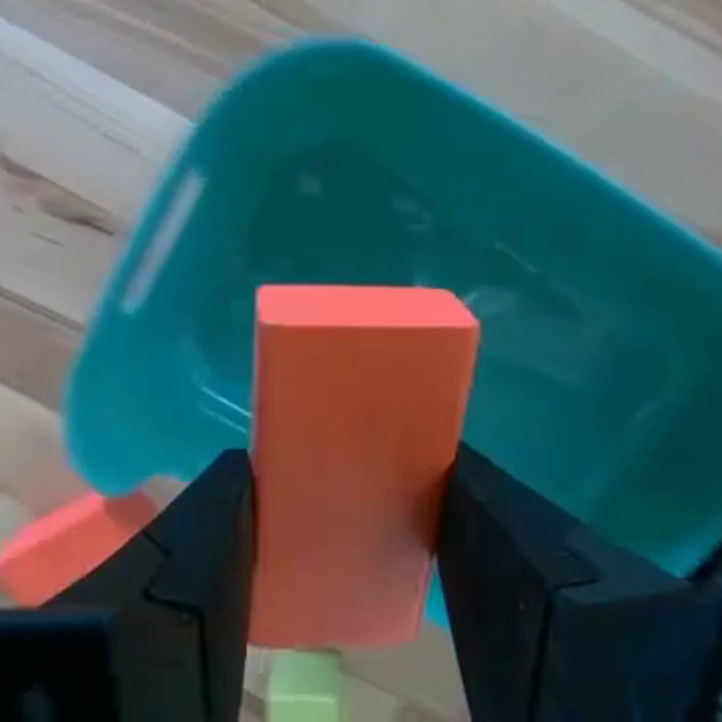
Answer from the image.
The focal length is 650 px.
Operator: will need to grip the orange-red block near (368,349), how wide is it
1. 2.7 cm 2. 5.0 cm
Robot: 1
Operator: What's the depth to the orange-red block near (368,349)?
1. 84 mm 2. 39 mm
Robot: 1
